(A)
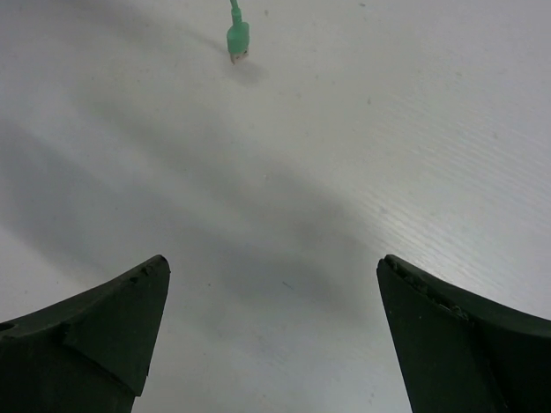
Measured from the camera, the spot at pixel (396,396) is 23.5 centimetres away.
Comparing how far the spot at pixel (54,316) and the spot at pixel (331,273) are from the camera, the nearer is the spot at pixel (54,316).
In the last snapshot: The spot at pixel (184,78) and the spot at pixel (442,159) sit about 20.4 centimetres from each other.
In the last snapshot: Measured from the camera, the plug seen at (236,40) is 26.7 centimetres away.
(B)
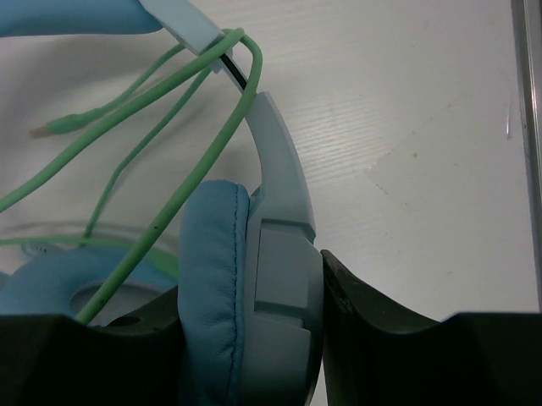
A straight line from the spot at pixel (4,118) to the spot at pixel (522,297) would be 37.0 centimetres long.
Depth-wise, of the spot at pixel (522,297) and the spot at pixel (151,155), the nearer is the spot at pixel (151,155).
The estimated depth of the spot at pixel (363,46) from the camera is 20.3 centimetres.
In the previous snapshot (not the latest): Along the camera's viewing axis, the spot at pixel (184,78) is 27.6 centimetres out.
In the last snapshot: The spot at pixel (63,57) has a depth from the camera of 19.7 centimetres.
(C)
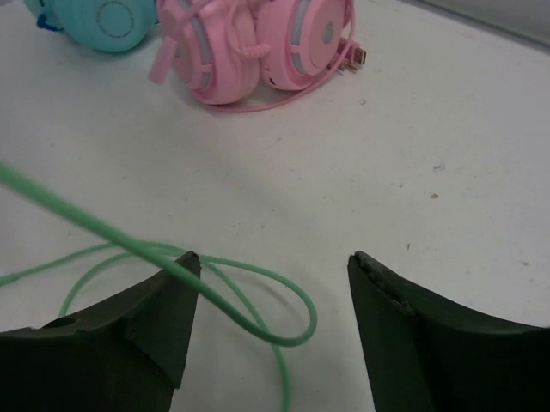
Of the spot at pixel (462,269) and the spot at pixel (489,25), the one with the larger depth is the spot at pixel (489,25).
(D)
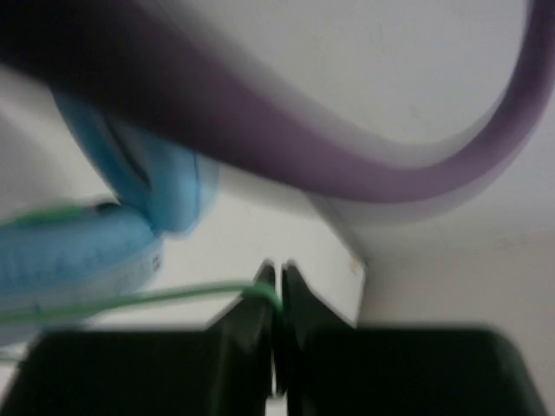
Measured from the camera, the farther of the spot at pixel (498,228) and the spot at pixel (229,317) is the spot at pixel (498,228).
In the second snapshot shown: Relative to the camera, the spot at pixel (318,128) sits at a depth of 21.1 centimetres.
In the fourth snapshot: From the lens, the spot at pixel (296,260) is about 55.8 centimetres away.
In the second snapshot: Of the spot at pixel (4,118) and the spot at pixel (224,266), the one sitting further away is the spot at pixel (4,118).
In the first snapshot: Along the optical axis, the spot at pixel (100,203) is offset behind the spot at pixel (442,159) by 4.2 centimetres.
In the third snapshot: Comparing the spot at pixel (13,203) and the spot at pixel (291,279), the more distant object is the spot at pixel (13,203).
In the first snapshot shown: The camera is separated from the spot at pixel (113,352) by 9.6 centimetres.
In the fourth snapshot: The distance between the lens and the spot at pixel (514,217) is 61.0 centimetres.
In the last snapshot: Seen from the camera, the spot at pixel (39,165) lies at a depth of 30.4 centimetres.
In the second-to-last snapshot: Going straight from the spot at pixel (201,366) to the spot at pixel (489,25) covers 44.3 centimetres.
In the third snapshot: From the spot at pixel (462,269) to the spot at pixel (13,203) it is 33.7 centimetres.
